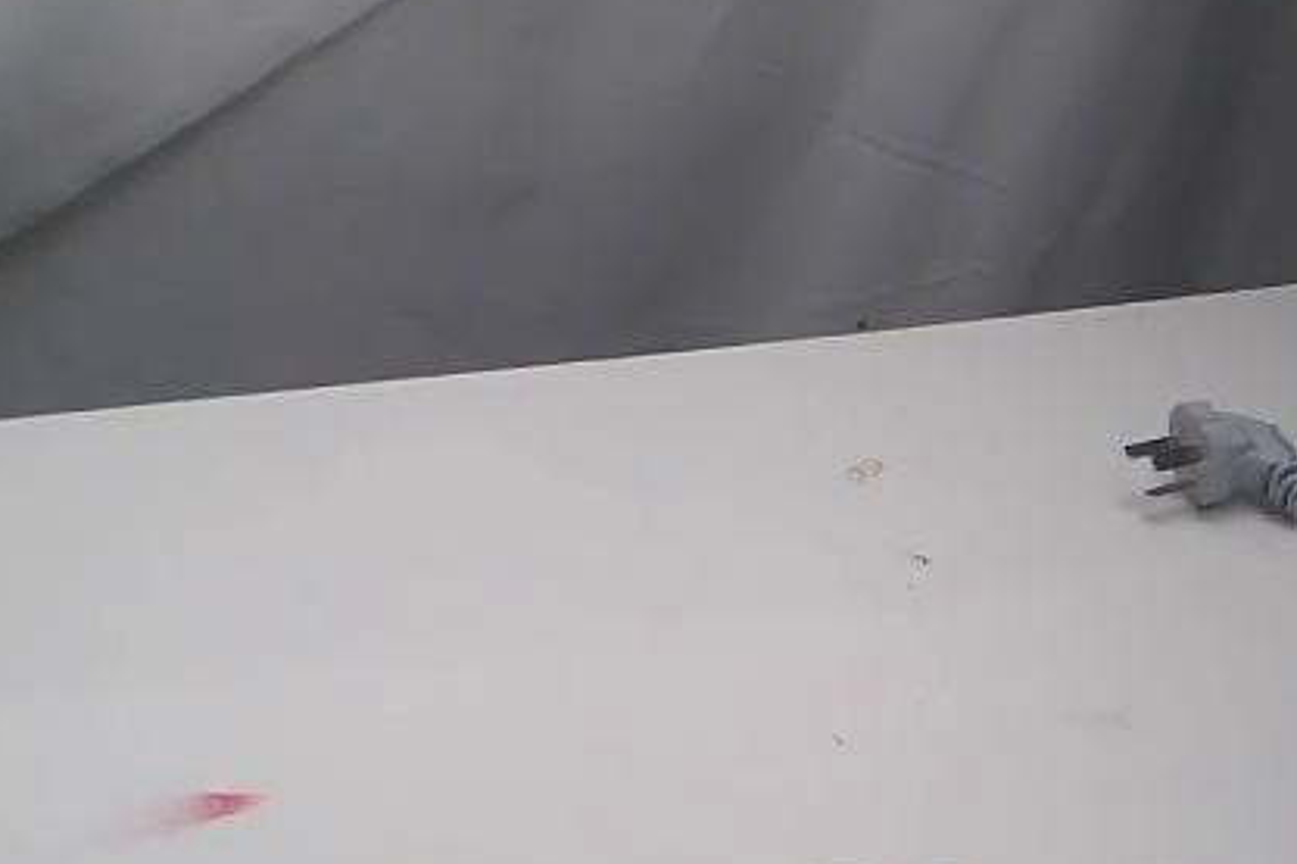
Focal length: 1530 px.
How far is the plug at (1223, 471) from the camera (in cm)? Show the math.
Physical span ≈ 3.1 cm
Edges: (1214, 505), (1239, 415)
Span in pixels = √((1239 - 1214)² + (505 - 415)²) = 93 px
Depth = focal length × physical span / span in pixels = 1530 × 3.1 / 93 = 51.0 cm
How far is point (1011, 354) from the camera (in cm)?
64.7
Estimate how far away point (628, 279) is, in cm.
93.8
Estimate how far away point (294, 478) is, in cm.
59.4
